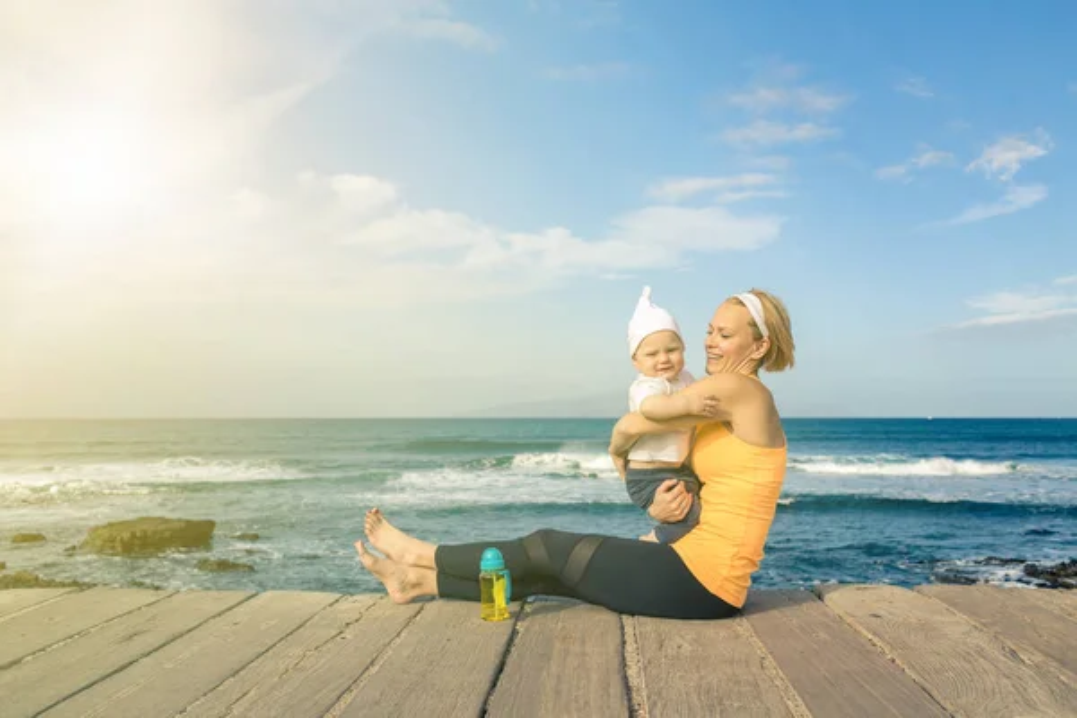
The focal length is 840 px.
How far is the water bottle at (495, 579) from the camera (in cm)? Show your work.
Edges: (493, 546), (497, 621)
True size ≈ 30.1 cm
Size in pixels = √((497 − 493)² + (621 − 546)²) = 75 px
Distance from the camera = focal length × true size / size in pixels = 840 × 30.1 / 75 = 337.1 cm
